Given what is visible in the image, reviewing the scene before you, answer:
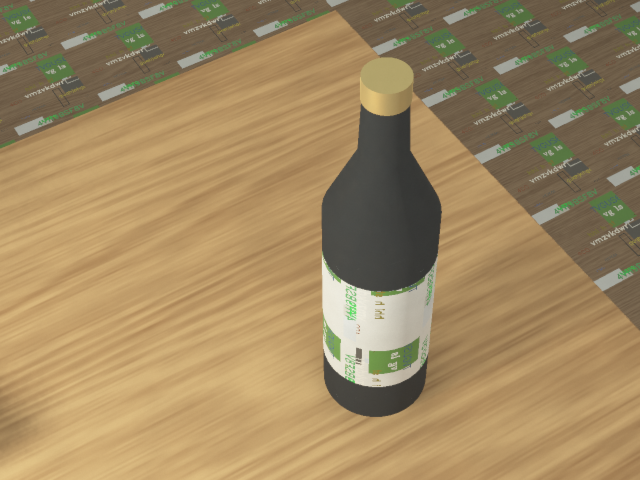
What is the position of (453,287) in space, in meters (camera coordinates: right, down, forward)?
(0.104, 0.037, 1.008)

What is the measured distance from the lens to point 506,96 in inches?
93.75

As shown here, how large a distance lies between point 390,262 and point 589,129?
160.7cm

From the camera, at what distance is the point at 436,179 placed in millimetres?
1080

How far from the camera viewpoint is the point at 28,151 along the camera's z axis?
1105mm

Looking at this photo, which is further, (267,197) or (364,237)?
(267,197)

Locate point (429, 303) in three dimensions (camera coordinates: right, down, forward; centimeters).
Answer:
(7.3, 4.2, 86.1)

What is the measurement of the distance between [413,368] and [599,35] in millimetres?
1722

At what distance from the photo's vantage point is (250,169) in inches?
42.89

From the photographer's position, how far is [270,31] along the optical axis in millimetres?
2502

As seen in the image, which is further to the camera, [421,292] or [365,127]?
[421,292]

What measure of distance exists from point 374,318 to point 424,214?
8.8cm

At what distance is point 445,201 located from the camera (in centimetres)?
106.4

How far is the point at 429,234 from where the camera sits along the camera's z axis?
79.7 cm

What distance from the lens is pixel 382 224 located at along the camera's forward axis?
0.780 meters

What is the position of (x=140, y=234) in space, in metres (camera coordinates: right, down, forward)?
(-0.145, -0.004, 1.045)

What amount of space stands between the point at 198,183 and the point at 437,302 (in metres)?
0.230

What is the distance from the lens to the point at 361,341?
86.3 cm

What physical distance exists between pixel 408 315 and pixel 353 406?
115mm

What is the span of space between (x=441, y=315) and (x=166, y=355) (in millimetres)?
212

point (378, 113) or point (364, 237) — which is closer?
point (378, 113)

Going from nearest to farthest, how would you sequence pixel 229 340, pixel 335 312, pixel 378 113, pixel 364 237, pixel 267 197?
1. pixel 378 113
2. pixel 364 237
3. pixel 335 312
4. pixel 229 340
5. pixel 267 197

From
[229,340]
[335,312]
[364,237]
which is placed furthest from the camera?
[229,340]
